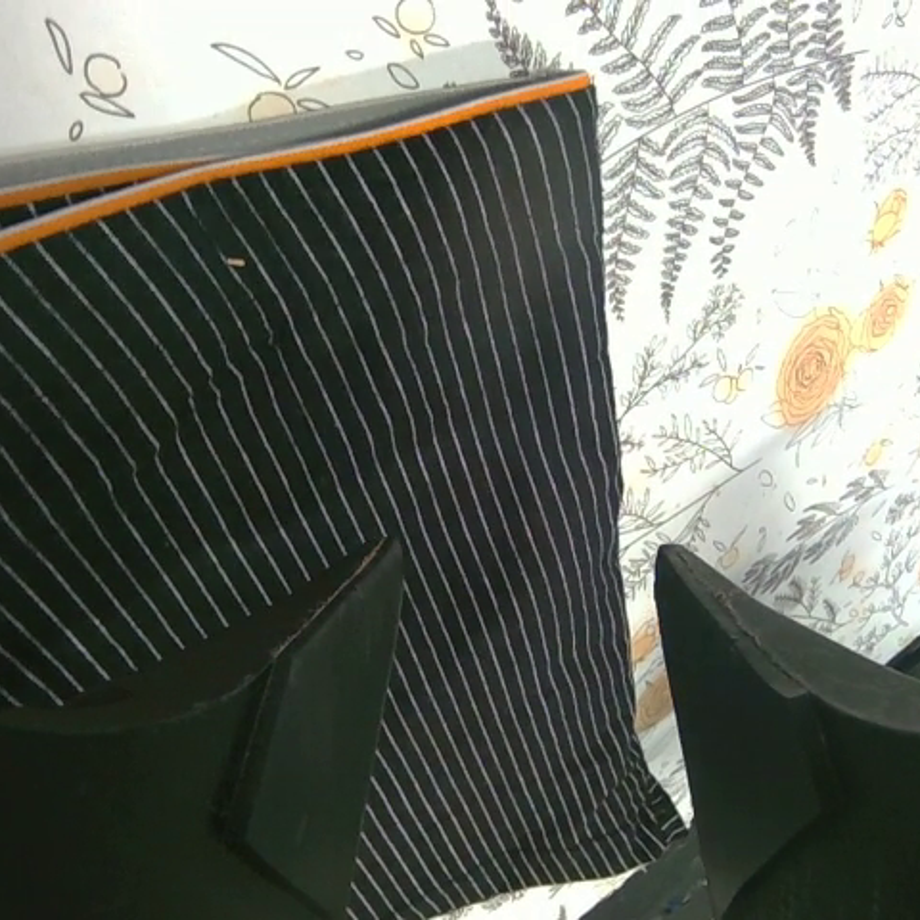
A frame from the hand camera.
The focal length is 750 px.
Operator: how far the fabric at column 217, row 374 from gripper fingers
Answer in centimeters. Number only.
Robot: 6.7
